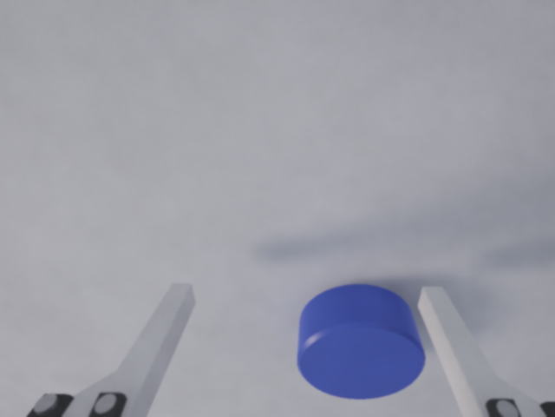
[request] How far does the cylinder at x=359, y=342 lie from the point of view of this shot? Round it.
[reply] ~12 cm
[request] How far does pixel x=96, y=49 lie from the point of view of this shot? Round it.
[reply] ~10 cm
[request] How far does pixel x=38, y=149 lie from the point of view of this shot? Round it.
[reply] ~12 cm
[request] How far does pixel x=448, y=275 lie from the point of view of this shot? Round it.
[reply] ~13 cm
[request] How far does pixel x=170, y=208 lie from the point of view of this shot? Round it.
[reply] ~13 cm
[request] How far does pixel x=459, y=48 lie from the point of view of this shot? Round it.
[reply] ~8 cm
